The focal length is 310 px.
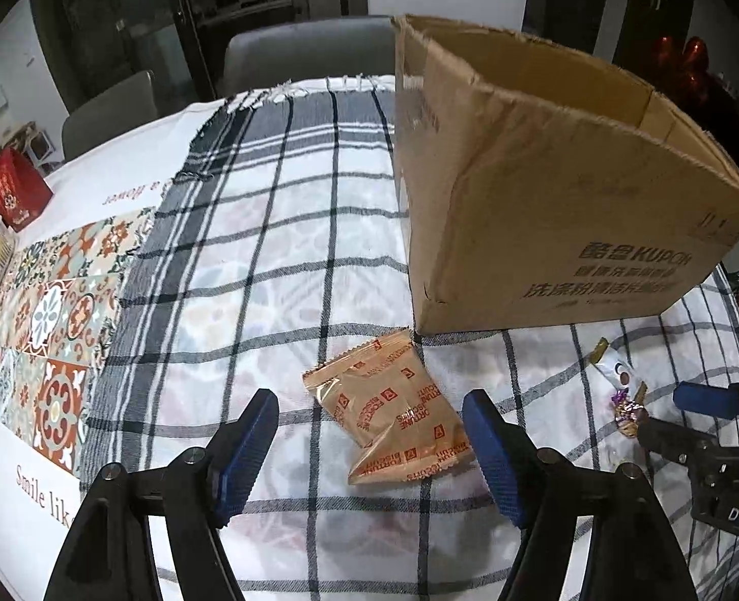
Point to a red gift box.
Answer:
(16, 190)

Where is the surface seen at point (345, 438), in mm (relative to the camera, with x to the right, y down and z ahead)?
(-13, 78, 164)

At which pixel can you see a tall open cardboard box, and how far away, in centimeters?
(551,181), 8.3 centimeters

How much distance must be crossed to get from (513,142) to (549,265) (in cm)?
7.2

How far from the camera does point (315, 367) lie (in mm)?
186

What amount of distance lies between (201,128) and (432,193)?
0.440 meters

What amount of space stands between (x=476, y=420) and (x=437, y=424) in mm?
40

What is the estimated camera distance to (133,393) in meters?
0.176

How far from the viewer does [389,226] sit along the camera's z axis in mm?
242

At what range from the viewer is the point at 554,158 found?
75 mm

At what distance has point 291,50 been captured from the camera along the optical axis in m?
0.420

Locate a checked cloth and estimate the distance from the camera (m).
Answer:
(272, 220), 0.252 m

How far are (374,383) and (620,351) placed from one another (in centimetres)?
19.1

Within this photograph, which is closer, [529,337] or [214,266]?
[529,337]

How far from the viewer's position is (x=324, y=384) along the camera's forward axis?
0.529ft

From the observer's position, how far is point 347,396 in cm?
15.1

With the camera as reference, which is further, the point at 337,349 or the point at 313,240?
the point at 313,240

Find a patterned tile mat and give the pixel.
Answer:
(53, 313)

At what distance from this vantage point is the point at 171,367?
187 millimetres

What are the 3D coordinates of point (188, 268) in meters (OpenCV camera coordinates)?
(-0.153, -0.029, 0.232)

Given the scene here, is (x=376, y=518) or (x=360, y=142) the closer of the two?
(x=376, y=518)
